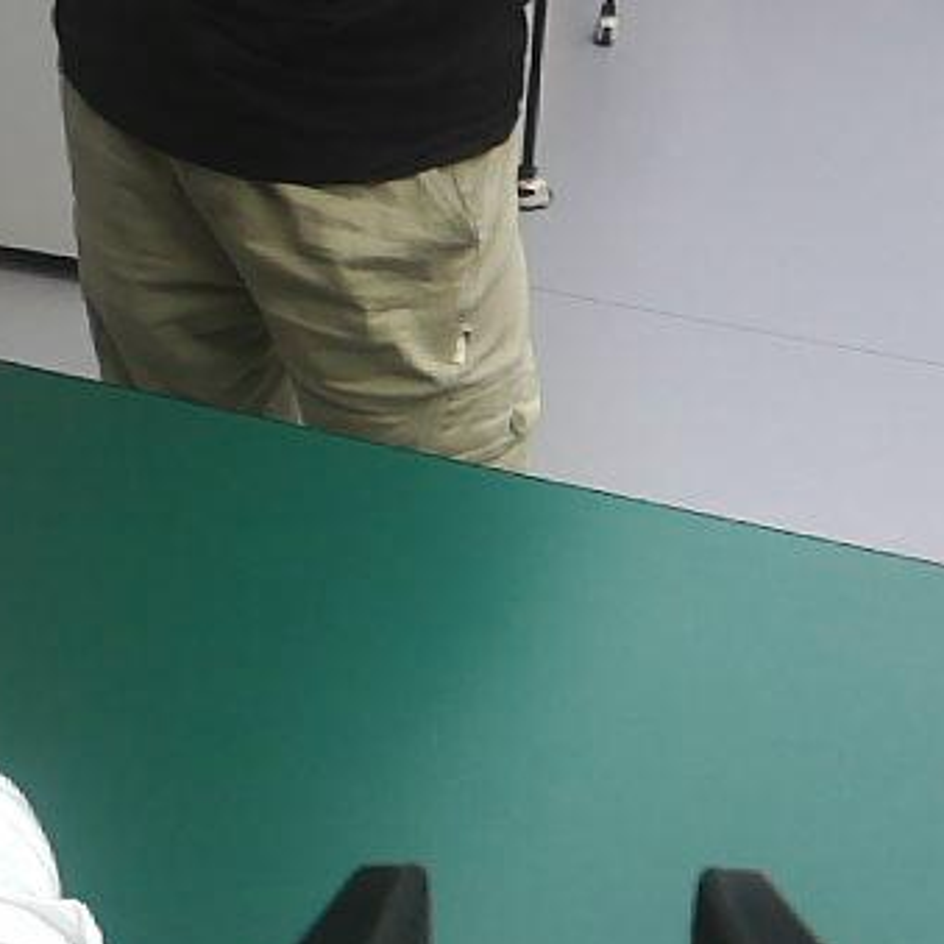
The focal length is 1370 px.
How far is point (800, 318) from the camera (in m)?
2.630
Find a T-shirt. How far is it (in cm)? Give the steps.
Position in the image: (260, 90)
Endpoints: (76, 91), (519, 91)
Size in pixels = 519 - 76 = 443 px
Real size ≈ 30.0 cm
Depth = focal length · real size / size in pixels = 1370 · 30.0 / 443 = 92.8 cm
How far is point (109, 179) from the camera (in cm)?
101.3
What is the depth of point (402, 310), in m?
0.967
